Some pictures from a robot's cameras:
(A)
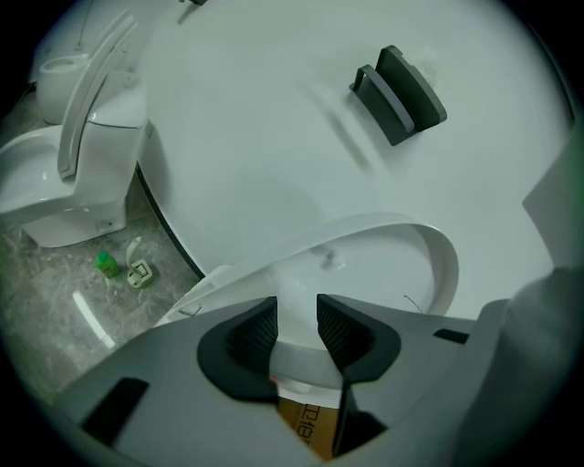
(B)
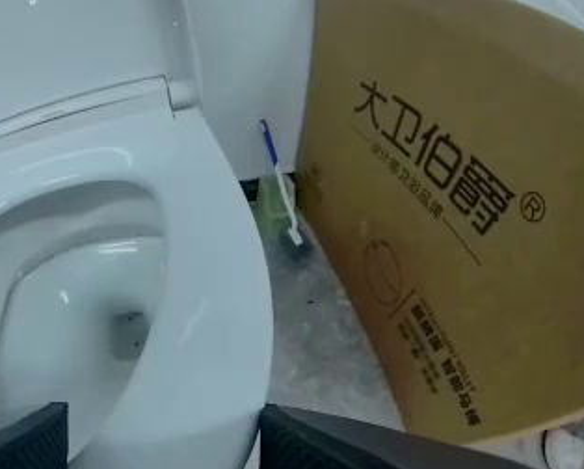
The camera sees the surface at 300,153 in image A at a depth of 299 millimetres.
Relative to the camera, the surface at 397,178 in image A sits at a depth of 255 millimetres.
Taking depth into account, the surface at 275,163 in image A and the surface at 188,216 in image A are 457 millimetres apart.
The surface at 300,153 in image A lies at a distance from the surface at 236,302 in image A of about 352 millimetres.
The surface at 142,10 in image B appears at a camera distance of 296 millimetres.
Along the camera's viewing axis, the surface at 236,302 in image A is 245 millimetres out.
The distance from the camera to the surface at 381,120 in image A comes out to 208 millimetres.
